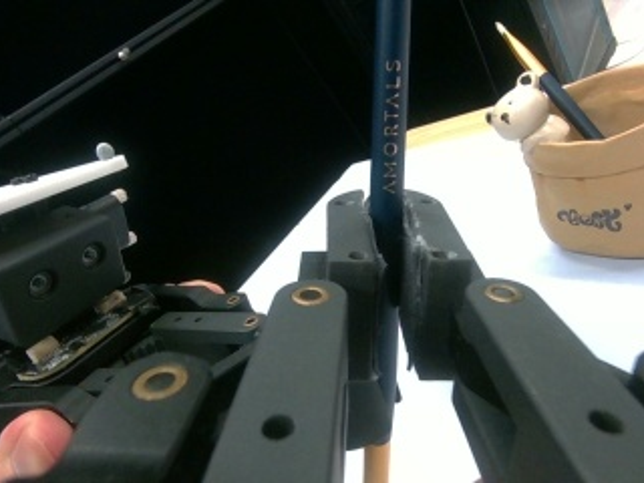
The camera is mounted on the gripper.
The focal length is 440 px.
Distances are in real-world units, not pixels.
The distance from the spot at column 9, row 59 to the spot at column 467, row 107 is 1211 millimetres.
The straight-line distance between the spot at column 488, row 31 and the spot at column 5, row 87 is 1226 millimetres.
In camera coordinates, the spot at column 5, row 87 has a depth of 934 millimetres.
